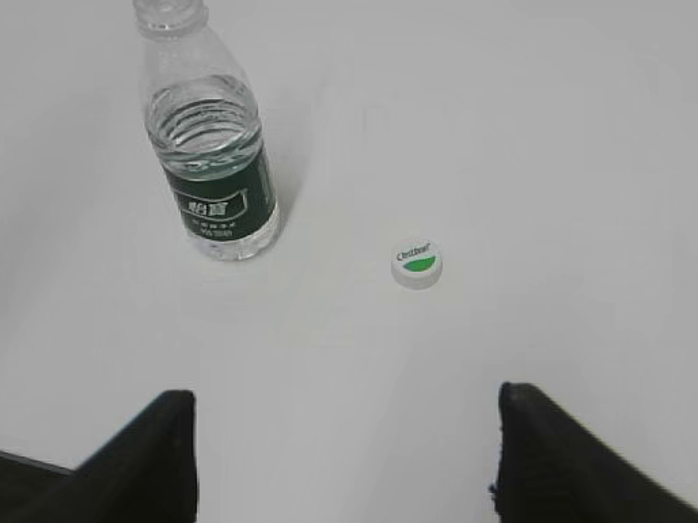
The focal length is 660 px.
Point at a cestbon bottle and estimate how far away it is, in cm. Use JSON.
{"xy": [204, 143], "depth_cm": 33.9}
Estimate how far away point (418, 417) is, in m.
0.359
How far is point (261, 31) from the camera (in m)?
0.536
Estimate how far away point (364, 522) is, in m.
0.331
